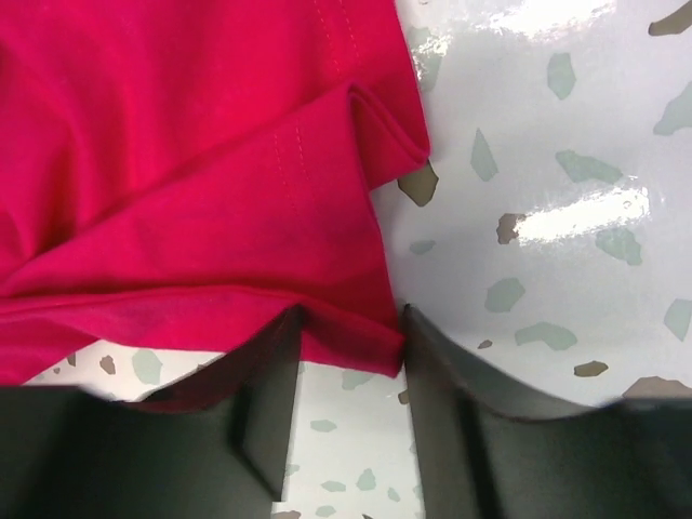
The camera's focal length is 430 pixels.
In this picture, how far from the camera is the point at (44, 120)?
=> Around 14.6 cm.
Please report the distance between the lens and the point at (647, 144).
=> Around 11.5 cm.
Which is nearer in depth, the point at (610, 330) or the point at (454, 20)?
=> The point at (454, 20).
